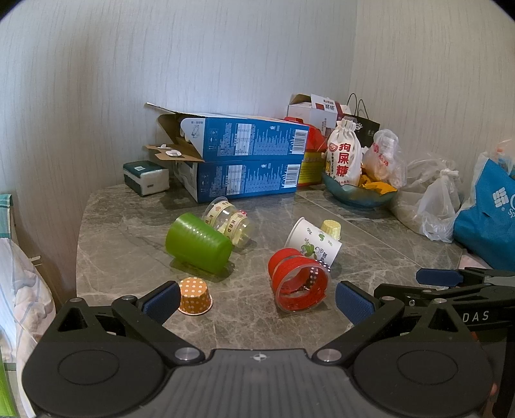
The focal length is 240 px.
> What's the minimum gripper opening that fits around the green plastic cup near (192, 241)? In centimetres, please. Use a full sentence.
The real width of the green plastic cup near (192, 241) is roughly 6.3 cm.
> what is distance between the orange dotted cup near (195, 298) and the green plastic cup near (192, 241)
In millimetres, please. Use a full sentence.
The actual distance between the orange dotted cup near (195, 298) and the green plastic cup near (192, 241) is close to 91 mm.
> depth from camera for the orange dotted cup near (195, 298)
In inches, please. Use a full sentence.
The camera is separated from the orange dotted cup near (195, 298) by 10.8 in.
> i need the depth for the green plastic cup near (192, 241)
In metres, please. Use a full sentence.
Looking through the camera, the green plastic cup near (192, 241) is about 0.335 m away.
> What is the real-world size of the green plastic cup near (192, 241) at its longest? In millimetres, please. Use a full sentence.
Taking its longest dimension, the green plastic cup near (192, 241) measures about 98 mm.
